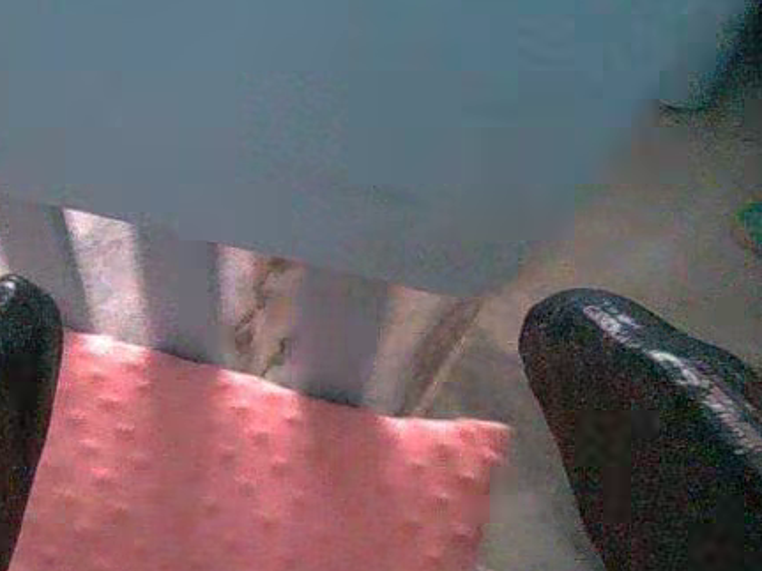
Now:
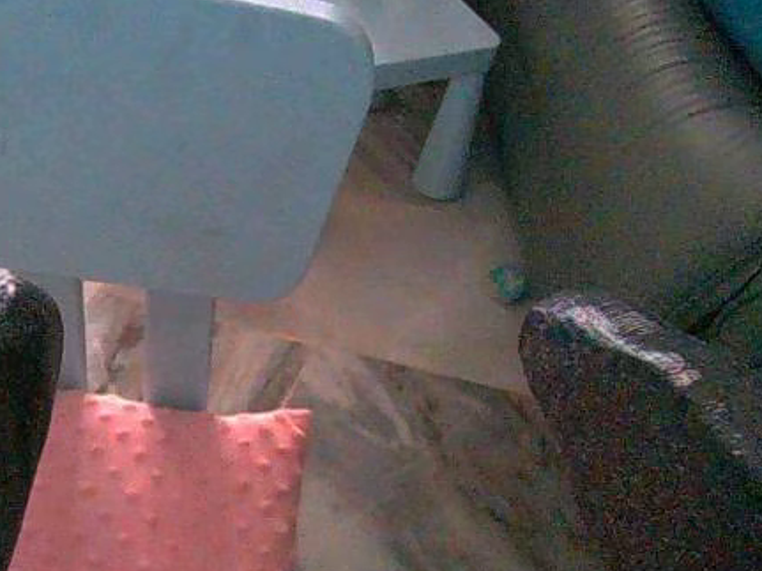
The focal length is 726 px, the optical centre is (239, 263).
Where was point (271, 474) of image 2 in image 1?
[448, 511]
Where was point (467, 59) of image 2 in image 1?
out of view
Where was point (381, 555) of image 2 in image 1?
[559, 547]
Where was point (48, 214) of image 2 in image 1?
[173, 163]
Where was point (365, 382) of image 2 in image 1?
hidden
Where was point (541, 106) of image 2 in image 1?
out of view
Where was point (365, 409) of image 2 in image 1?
hidden
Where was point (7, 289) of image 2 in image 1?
on the gripper
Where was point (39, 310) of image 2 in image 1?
on the gripper
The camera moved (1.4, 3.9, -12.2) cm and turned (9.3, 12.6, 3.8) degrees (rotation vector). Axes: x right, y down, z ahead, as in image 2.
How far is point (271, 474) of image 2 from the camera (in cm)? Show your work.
In image 1: (448, 511)
Lens distortion: small
With the camera's turn undone = (448, 511) rotated by (-9.3, -12.6, -3.8) degrees = (311, 628)
Disparity in y = 628 - 474 = 154 px
Pixels from centre = 628 - 263 = 365 px
Depth = (focal length * move down - pixels from centre * move ahead) / disparity = (726 * 3.9 - 365 * (-12.2)) / 154 = (2831.4 - (-4453)) / 154 = 7284.4 / 154 = 47.3 cm
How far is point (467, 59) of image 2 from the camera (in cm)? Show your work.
In image 1: out of view, so can't triangulate
Depth: about 96.1 cm
